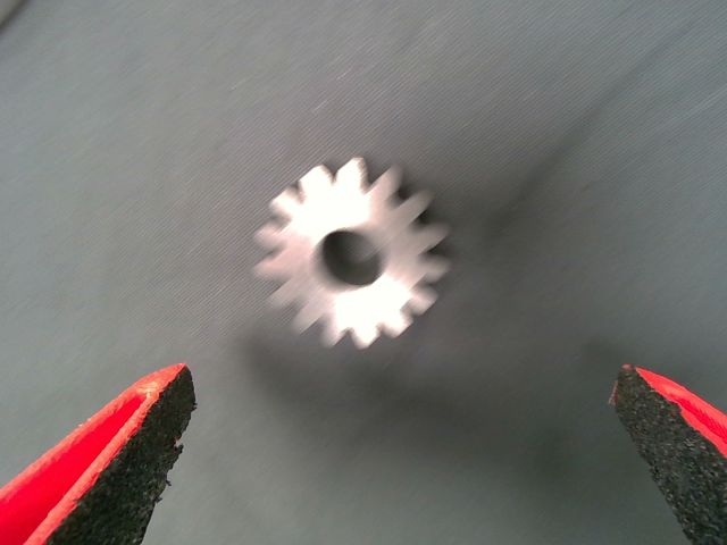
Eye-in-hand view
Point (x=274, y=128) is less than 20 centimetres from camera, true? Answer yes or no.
yes
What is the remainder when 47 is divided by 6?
The remainder when 47 is divided by 6 is 5.
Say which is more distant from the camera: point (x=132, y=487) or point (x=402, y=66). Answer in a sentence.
In terms of distance to the camera, between point (x=132, y=487) and point (x=402, y=66) the larger belongs to point (x=402, y=66).
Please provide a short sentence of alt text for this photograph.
A silver gear with a round central hole rests on a dark grey surface.
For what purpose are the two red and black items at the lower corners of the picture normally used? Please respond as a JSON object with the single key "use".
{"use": "gripping objects"}
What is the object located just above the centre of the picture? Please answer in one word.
Gear
